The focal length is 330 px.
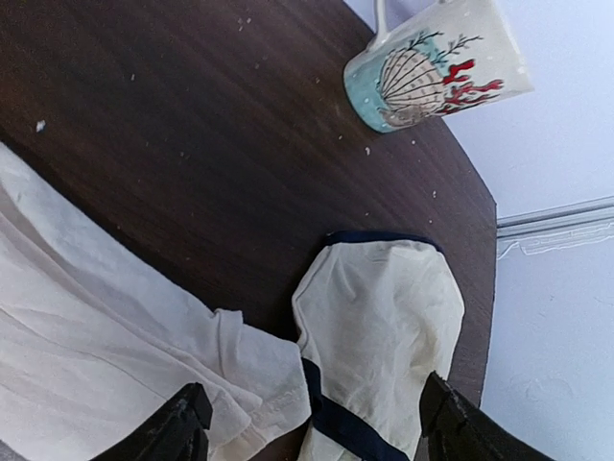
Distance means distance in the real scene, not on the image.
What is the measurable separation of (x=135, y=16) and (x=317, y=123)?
0.140 m

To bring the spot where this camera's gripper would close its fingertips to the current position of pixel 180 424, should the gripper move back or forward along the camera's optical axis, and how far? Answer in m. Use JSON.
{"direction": "back", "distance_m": 0.020}

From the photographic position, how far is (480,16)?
0.508 feet

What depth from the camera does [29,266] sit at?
8.4 centimetres

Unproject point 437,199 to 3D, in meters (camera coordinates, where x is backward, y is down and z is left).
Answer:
(-0.330, -0.031, -0.135)

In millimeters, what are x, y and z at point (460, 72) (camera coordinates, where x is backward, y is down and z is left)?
(-184, -103, -99)

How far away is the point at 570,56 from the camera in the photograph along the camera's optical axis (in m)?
0.243

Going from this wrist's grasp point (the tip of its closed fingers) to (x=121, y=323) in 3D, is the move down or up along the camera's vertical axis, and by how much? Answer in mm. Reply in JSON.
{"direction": "up", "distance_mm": 19}

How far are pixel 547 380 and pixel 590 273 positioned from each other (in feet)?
0.592

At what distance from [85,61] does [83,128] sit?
37mm

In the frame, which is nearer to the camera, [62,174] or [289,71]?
[62,174]

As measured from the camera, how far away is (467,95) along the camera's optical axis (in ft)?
0.651

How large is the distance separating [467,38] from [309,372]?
0.223m

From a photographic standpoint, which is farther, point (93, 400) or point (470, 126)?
point (470, 126)

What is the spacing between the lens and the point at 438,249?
0.287 m

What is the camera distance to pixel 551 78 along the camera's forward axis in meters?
0.277

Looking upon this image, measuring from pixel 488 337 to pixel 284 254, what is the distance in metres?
0.364

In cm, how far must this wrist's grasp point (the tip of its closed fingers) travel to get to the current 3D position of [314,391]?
8.2

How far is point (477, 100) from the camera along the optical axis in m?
0.202

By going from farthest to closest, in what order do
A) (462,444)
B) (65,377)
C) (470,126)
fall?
1. (470,126)
2. (65,377)
3. (462,444)

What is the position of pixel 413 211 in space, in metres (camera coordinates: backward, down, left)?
(-0.291, -0.015, -0.094)

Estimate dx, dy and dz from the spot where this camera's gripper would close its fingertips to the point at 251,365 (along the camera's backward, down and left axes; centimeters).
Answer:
(-4.2, 0.6, 2.8)

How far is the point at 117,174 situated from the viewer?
0.128 meters

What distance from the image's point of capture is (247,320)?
16.1 centimetres

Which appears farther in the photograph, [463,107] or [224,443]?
[463,107]

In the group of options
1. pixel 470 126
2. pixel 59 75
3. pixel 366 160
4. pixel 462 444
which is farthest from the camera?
pixel 470 126

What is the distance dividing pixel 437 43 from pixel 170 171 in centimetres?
18.3
